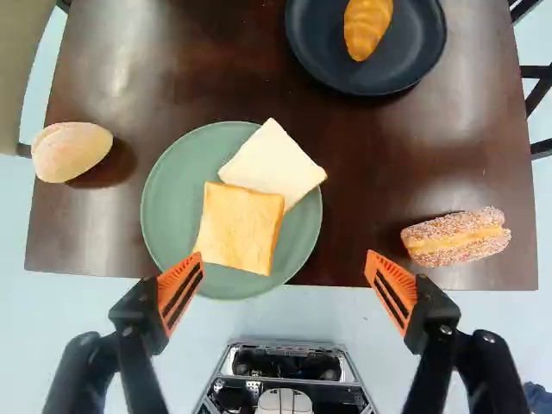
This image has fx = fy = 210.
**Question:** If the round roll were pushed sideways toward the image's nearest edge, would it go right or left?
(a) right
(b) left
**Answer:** (b)

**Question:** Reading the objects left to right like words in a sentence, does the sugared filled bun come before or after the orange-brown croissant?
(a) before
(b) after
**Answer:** (b)

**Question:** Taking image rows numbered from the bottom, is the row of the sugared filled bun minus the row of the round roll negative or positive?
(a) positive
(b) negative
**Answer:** (b)

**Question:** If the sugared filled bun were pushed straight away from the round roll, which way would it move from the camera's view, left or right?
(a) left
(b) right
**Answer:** (b)

